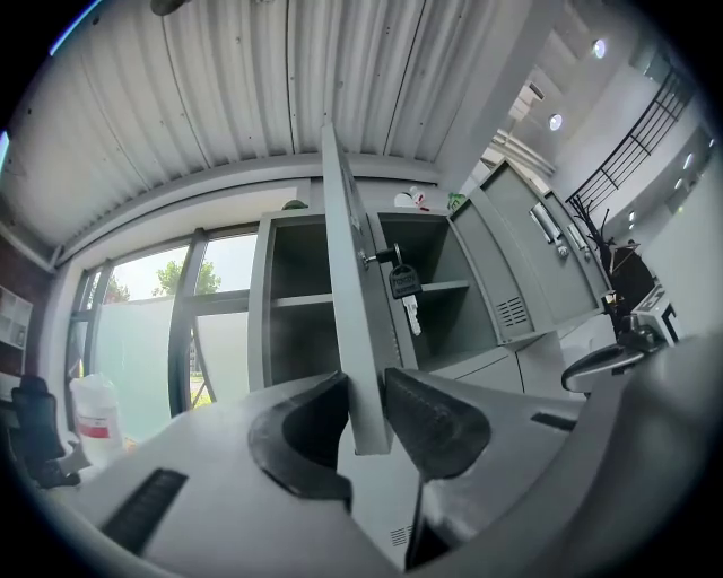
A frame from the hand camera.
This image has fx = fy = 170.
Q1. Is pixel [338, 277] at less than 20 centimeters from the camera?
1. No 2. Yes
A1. 2

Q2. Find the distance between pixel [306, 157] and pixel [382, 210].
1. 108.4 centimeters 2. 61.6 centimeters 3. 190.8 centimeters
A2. 1

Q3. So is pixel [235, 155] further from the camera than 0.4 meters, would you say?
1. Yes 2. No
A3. 1

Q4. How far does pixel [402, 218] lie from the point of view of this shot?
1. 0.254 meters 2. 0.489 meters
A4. 2

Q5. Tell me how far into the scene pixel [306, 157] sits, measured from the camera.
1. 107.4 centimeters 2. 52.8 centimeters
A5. 1

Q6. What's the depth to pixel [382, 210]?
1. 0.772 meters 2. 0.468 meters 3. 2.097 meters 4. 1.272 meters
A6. 2

